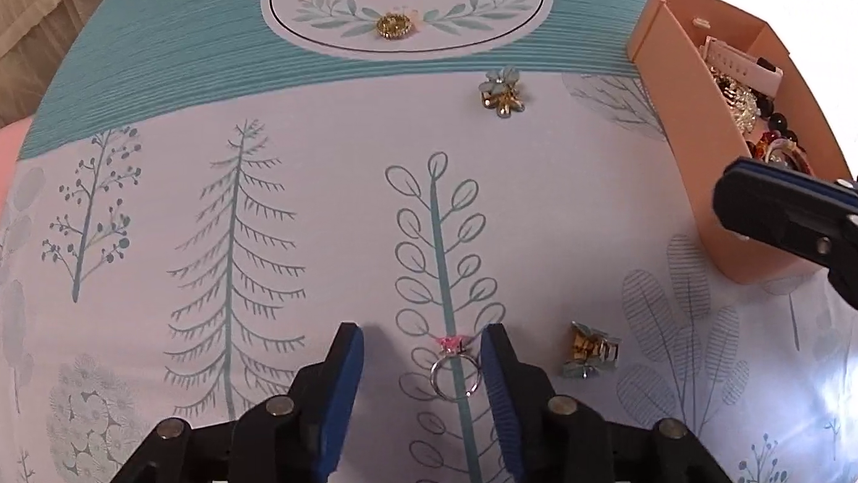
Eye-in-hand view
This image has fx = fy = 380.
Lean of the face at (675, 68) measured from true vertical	1 degree
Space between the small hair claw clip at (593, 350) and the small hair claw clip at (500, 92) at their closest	3.7 inches
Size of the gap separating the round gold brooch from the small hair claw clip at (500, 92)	2.0 inches
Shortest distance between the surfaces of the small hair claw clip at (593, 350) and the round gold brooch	6.3 inches
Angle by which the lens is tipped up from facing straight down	21 degrees
